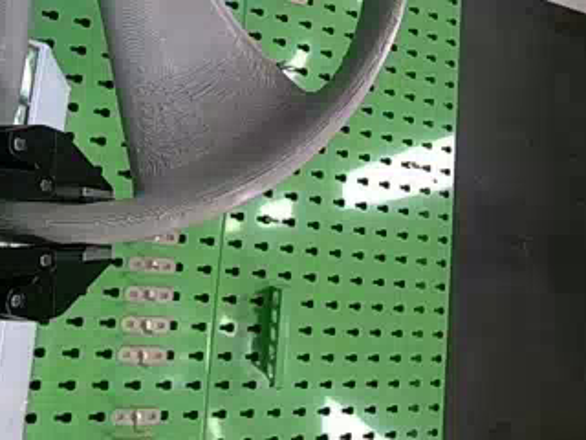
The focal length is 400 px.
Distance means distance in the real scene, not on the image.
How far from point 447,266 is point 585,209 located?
538mm

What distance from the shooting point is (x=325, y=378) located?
29.40 inches

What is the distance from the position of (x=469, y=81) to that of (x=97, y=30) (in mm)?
843

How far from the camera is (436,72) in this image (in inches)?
35.03

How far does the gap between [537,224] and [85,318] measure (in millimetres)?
1066

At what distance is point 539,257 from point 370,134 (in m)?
0.585

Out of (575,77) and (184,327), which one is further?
(575,77)

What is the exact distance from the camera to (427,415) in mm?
814

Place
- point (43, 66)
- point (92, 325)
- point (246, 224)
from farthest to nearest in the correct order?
point (246, 224) → point (92, 325) → point (43, 66)

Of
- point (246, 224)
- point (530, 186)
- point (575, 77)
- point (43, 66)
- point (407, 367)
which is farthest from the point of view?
point (575, 77)

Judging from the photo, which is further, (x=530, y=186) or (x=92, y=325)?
(x=530, y=186)

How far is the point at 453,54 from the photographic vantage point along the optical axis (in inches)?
35.75

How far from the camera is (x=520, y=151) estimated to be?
3.425 ft

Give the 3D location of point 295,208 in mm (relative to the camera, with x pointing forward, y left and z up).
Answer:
(755, -4, 22)

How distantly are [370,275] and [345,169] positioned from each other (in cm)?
21.8

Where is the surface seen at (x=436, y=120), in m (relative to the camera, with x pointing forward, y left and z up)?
(0.881, -0.312, 0.218)

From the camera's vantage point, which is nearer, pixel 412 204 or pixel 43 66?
pixel 43 66

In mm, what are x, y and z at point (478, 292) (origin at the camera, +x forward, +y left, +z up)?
(968, -444, -174)

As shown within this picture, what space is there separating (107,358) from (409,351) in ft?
1.875

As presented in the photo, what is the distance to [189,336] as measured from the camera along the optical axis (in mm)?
671

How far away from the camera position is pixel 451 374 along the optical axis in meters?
0.925

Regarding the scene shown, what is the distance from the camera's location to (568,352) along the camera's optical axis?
1.052m

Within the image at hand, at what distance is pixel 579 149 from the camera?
1.116 metres
